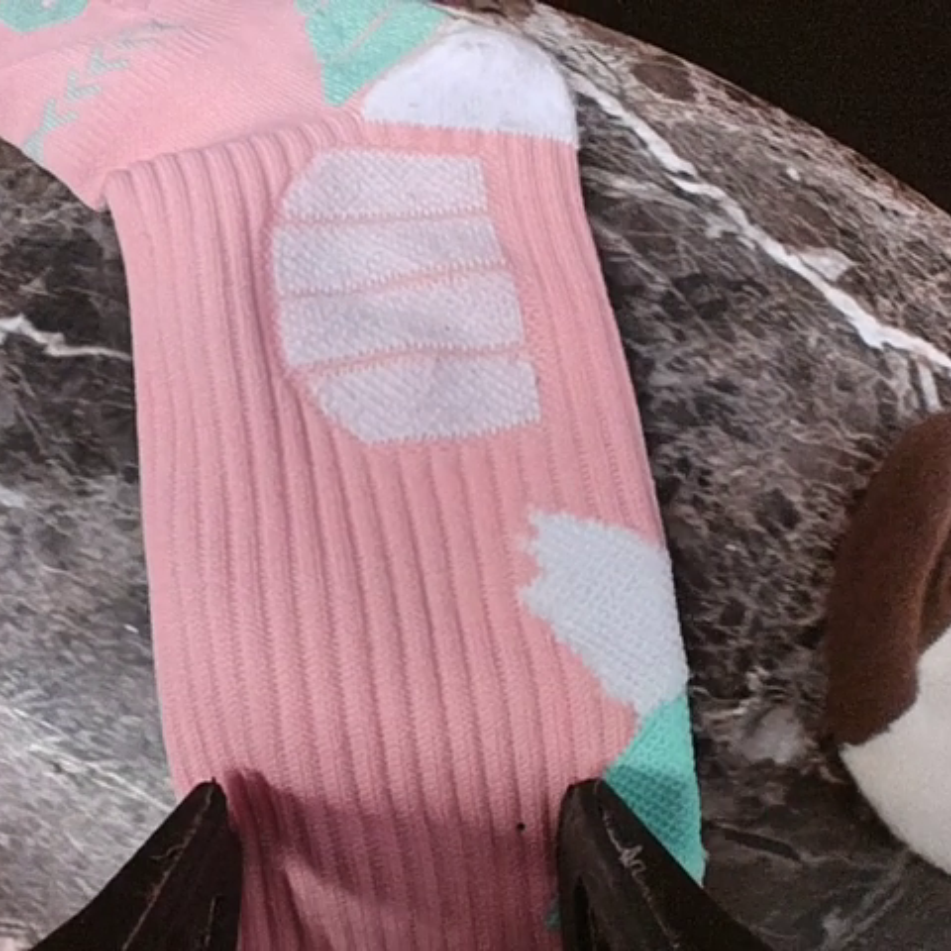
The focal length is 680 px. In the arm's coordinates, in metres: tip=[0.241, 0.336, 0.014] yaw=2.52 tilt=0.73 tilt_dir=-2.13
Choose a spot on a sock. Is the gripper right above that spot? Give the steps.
Sock: at (419, 633)
Spot straight below the gripper: (399, 822)
Error right in the picture ≈ 0.003 m
Error up in the picture ≈ 0.030 m
Picture right, in the arm's axes = (cos(yaw), sin(yaw)) = (cos(2.52), sin(2.52)) = (-0.813, 0.582)
Picture up, in the arm's axes = (-sin(yaw), cos(yaw)) = (-0.582, -0.813)
Move = error right × picture right + error up × picture up = 0.003 × (-0.813, 0.582) + 0.030 × (-0.582, -0.813) = (-0.020, -0.023) m
Goal = tip + move = (0.241, 0.336) + (-0.020, -0.023) = (0.221, 0.313) m
Distance to move = √((-0.020)² + (-0.023)²) = 0.030 m
Lined up (within 0.02 m)? 0.030 ≥ 0.02, so no
